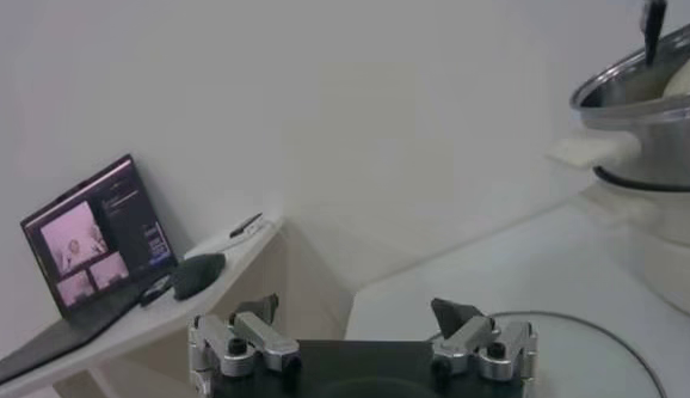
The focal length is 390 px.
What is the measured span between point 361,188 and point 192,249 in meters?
0.390

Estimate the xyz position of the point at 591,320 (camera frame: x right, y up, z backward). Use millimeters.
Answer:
(268, -132, -423)

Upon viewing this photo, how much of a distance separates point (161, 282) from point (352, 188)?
384 mm

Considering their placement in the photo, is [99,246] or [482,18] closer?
[482,18]

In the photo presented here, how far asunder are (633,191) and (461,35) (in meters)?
0.398

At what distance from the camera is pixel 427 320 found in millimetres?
562

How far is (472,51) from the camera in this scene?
2.093 feet

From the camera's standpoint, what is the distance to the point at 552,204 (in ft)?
2.242

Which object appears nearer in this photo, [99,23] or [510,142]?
[510,142]

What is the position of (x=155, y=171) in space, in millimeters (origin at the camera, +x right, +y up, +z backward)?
(-388, 56, -798)

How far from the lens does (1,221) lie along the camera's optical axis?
2.961 feet

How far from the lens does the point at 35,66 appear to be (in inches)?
30.72

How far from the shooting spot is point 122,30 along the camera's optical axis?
0.729 m

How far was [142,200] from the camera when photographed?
2.620 ft

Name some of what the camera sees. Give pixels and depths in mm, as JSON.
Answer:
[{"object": "laptop", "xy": [90, 237], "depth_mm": 838}]

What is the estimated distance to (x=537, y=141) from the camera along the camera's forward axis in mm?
661

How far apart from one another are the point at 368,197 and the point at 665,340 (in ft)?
1.554

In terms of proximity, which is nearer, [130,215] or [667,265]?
[667,265]
